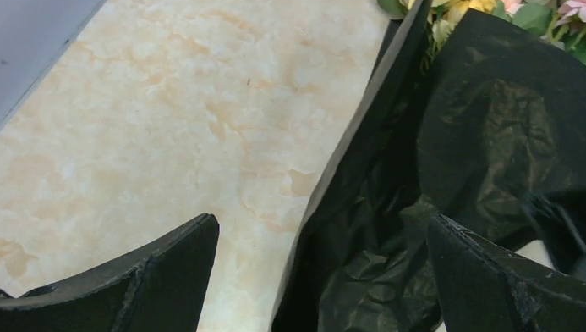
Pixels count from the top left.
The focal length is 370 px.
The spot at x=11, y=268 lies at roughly 38.6 cm from the camera.
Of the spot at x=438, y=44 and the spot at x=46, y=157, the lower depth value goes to the spot at x=438, y=44.
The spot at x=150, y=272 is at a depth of 9.5 cm.
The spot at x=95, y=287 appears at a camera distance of 8.0 cm.
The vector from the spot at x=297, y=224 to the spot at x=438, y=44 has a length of 23.0 cm.
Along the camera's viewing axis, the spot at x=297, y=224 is 38.0 cm out.
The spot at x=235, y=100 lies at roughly 42.0 cm from the camera.
